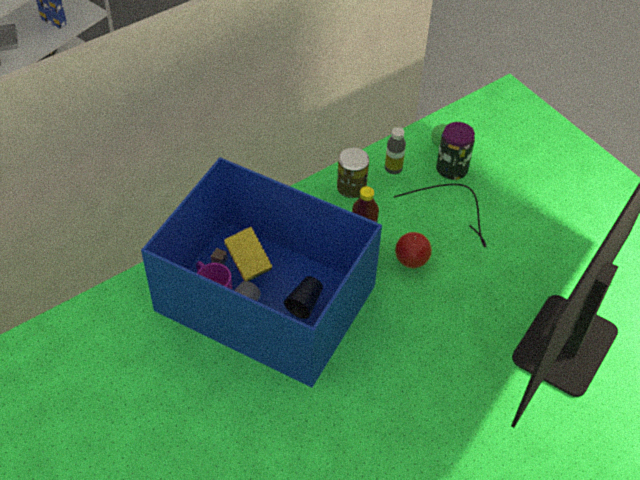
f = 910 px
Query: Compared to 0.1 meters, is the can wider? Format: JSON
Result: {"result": false}
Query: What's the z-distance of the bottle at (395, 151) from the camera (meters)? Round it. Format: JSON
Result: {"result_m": 2.2}
